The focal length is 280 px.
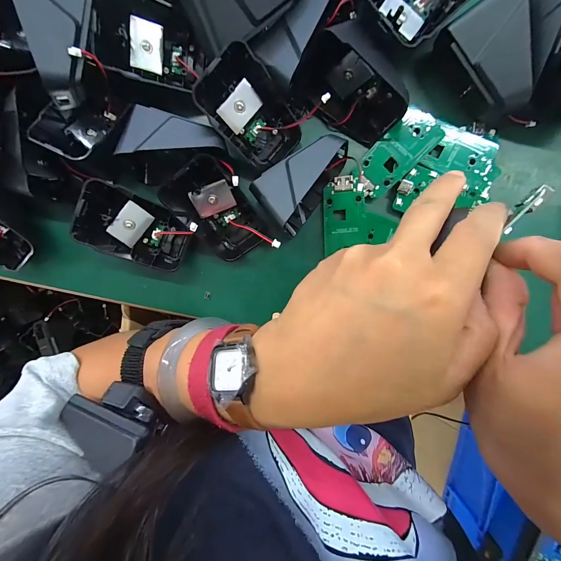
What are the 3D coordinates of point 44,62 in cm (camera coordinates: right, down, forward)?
(-12.1, -11.2, 14.6)

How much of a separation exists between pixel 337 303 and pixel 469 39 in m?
0.186

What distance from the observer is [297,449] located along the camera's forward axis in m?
0.178

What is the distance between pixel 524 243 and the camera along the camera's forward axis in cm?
12.5

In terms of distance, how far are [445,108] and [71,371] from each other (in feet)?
1.056

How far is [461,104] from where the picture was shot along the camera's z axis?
8.01 inches

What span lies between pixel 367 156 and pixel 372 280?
0.131 m

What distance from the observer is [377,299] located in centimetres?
11.0

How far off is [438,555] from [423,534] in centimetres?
1.2

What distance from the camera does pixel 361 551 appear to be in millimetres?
148

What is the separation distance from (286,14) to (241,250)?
14.6 cm

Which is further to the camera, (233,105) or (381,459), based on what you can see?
(381,459)

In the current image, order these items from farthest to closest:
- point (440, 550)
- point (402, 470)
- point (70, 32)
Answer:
point (402, 470)
point (440, 550)
point (70, 32)

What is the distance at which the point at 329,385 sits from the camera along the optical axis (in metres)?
0.121

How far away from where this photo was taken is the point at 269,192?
182 millimetres

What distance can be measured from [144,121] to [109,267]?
4.53 inches

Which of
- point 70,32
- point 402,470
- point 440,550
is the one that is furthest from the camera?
point 402,470

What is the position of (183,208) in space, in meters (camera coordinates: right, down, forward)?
(-0.066, -0.049, 0.193)

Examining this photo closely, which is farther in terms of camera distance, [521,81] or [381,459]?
[381,459]

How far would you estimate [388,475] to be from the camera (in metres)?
0.228

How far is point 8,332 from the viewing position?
0.432 metres

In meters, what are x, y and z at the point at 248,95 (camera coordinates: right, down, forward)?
(-0.021, -0.120, 0.184)

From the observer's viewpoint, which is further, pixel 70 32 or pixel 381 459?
pixel 381 459
